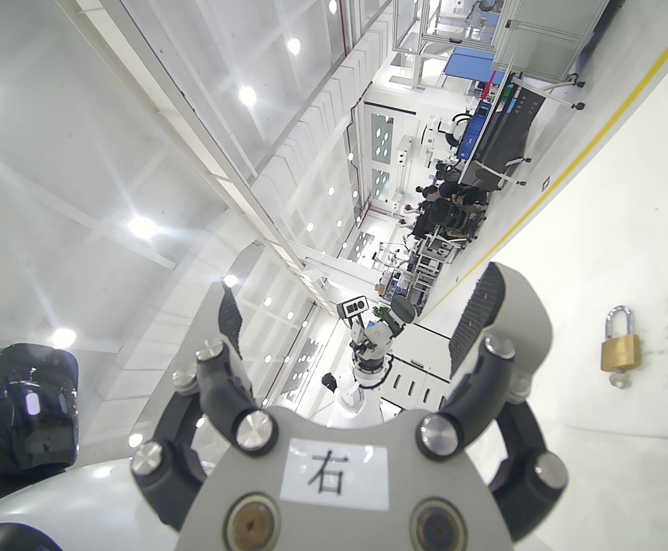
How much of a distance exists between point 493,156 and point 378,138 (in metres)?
4.09

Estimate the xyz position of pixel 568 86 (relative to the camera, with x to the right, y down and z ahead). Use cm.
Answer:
(246.9, -183.8, 241.7)

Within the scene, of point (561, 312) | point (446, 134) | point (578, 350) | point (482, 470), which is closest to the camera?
point (578, 350)

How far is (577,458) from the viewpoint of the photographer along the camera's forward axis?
0.802 ft

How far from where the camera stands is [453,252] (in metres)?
5.71

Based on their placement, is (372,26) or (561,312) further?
(372,26)

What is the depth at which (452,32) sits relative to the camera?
102.42 inches

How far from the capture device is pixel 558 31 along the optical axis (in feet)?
6.65

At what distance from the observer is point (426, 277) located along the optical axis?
20.325 feet

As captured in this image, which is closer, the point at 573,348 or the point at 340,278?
the point at 573,348

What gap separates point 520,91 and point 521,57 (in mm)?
392

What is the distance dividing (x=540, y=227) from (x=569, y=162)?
2.21 meters

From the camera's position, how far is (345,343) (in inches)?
257.96

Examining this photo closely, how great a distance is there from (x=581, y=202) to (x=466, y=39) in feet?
10.51

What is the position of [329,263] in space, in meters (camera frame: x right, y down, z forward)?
(-0.134, 0.068, 5.751)

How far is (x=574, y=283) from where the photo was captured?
37.0 centimetres

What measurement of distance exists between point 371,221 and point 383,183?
107.4cm

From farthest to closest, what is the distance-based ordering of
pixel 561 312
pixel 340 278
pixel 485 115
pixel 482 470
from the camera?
pixel 340 278 > pixel 485 115 > pixel 482 470 > pixel 561 312

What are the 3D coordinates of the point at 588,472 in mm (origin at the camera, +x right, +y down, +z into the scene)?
(265, 224, 223)

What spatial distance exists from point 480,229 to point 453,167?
1.25m

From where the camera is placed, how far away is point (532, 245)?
560mm

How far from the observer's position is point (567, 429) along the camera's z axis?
27.7cm

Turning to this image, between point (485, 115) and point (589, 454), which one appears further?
point (485, 115)
